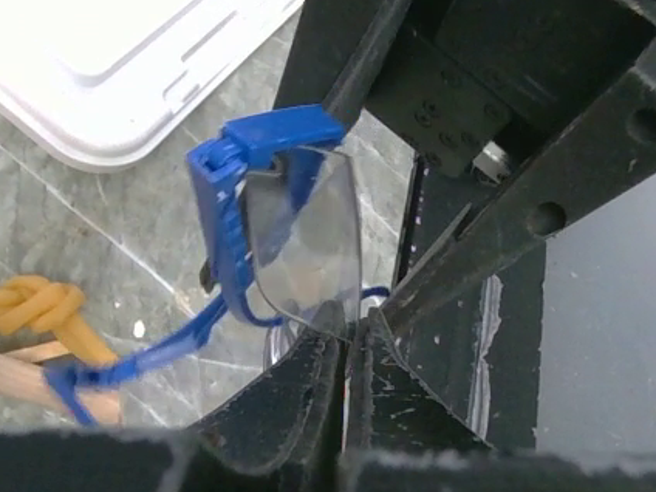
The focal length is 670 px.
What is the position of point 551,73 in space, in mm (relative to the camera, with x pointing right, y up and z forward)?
(53, 40, 152)

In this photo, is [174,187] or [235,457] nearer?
[235,457]

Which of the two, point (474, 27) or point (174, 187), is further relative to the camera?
point (174, 187)

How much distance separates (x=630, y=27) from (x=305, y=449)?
0.107m

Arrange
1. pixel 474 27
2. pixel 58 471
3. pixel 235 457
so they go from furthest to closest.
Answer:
1. pixel 474 27
2. pixel 235 457
3. pixel 58 471

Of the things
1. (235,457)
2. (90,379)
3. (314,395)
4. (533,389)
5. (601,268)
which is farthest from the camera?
(601,268)

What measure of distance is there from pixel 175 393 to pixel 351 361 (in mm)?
236

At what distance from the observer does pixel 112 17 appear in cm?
35.3

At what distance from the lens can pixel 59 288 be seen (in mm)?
292

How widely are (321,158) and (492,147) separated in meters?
0.081

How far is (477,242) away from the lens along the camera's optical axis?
161mm

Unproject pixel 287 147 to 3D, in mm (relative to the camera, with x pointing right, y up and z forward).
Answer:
(-7, 19, 128)

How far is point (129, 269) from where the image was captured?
0.334m

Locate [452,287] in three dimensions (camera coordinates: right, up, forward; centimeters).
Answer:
(3.2, -1.0, 16.7)

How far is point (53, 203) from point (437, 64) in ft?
0.720

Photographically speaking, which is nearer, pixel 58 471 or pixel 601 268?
pixel 58 471

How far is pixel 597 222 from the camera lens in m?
0.526

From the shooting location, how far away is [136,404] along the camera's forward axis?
316 mm

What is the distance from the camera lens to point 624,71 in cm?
12.6

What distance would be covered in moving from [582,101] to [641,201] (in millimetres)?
467

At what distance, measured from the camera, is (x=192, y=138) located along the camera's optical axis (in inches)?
14.71

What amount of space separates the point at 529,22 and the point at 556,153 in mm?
30

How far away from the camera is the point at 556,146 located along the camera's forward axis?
0.465 ft
